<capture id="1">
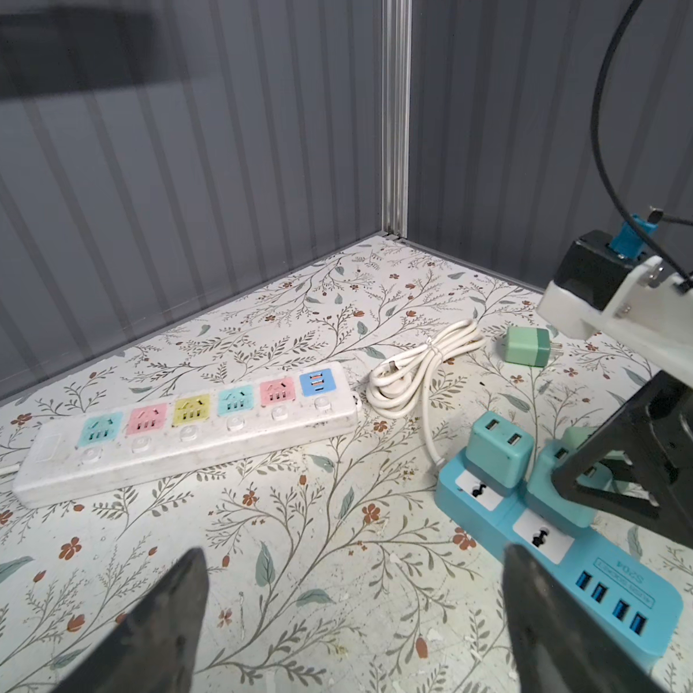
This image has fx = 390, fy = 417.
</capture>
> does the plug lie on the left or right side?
right
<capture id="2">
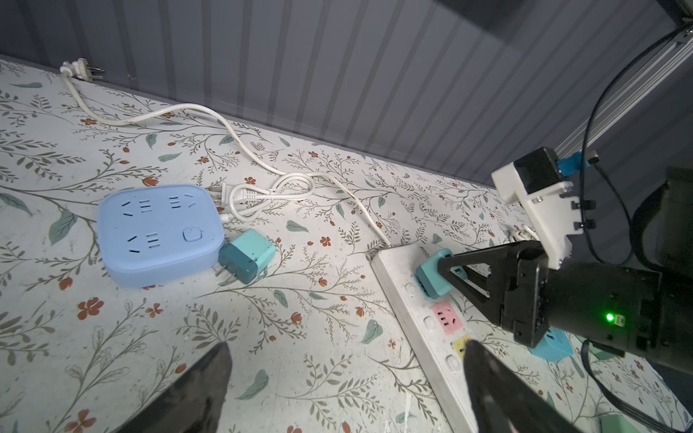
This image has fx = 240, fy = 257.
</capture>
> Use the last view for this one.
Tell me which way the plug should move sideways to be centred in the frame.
right
